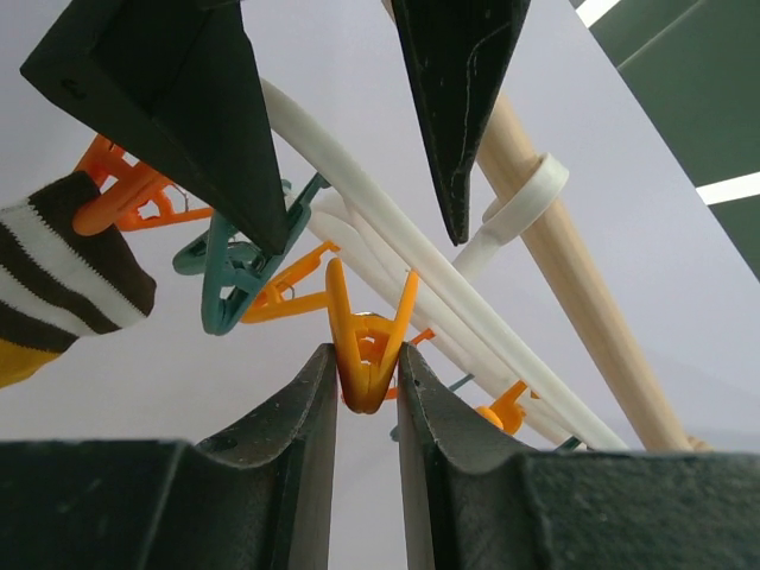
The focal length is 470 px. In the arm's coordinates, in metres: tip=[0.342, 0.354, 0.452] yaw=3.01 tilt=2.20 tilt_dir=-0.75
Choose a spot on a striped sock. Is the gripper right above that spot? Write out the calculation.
Striped sock: at (69, 285)
Where the gripper would land: (368, 352)
Gap right in the picture ≈ -0.091 m
Gap up in the picture ≈ 0.014 m
Picture right, in the arm's axes = (cos(yaw), sin(yaw)) = (cos(3.01), sin(3.01)) = (-0.991, 0.131)
Picture up, in the arm's axes = (-sin(yaw), cos(yaw)) = (-0.131, -0.991)
Move = gap right × picture right + gap up × picture up = -0.091 × (-0.991, 0.131) + 0.014 × (-0.131, -0.991) = (0.088, -0.026) m
New position = tip + move = (0.342, 0.354) + (0.088, -0.026) = (0.430, 0.328) m
Distance to move = √(0.088² + (-0.026)²) = 0.092 m
Lined up (within 0.02 m)? 0.092 ≥ 0.02, so no
